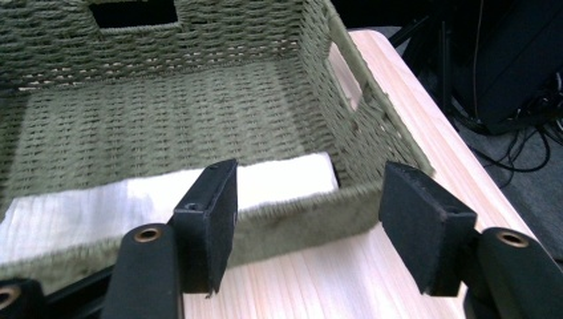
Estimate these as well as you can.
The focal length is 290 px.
Find the depth of the towel at pixel 98,200. In cm, please. Roughly is fine. Tell me briefly.
Answer:
Looks like 27 centimetres.
Distance, the basket at pixel 166,113 to pixel 287,283, in cm? Roughly is fine. Tell me briefly.
Answer:
About 23 centimetres, straight-line.
how far the towel at pixel 98,200 from pixel 198,303
In cm, please. Roughly is fine. Tell me briefly.
Answer:
Just about 14 centimetres.
Which of pixel 372,132 and pixel 133,113 is the camera farther from? Tell me briefly.
Answer:
Pixel 133,113 lies farther out.
Depth to the basket at pixel 166,113, please. In cm, please. Roughly is fine. Tell me briefly.
Answer:
Approximately 34 centimetres.
depth from camera for pixel 137,130
In cm, please. Roughly is fine. Tell me briefly.
Answer:
Approximately 32 centimetres.
What distance separates pixel 356,129 from the camera, in cm? Roughly is fine. Tell me briefly.
Answer:
Looks like 27 centimetres.
